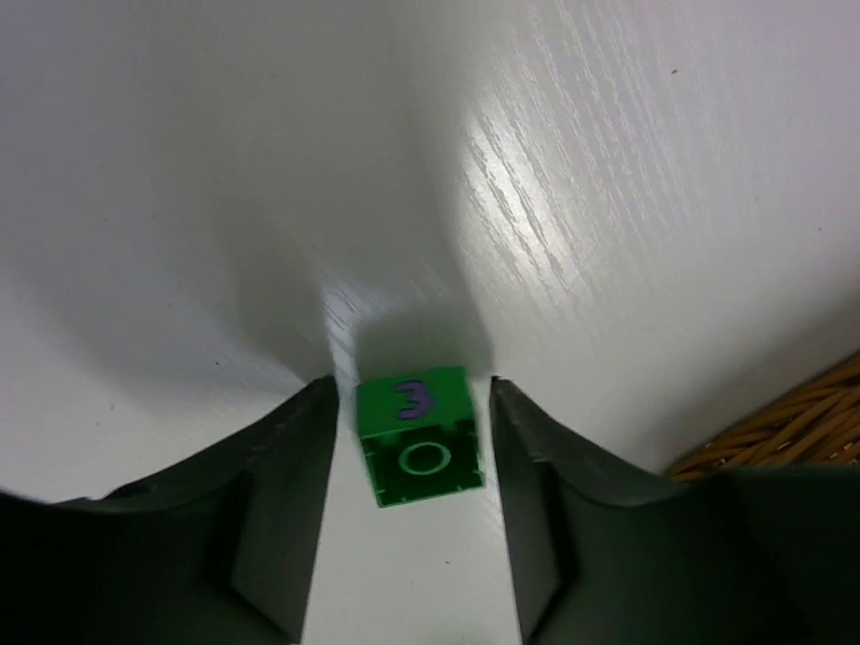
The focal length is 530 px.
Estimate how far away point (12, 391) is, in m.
0.134
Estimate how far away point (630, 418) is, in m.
0.178
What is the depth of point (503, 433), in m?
0.119
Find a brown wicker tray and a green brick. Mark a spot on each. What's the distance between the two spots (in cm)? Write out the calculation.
Brown wicker tray: pixel (808, 426), depth ~ 17.1 cm
Green brick: pixel (417, 417), depth ~ 13.4 cm
Difference across the image ~ 12.7 cm
Depth difference = 17.1 - 13.4 = 3.7 cm
Total distance = sqrt(difference across the image**2 + depth difference**2) = sqrt(12.7**2 + 3.7**2) = 13.2 cm
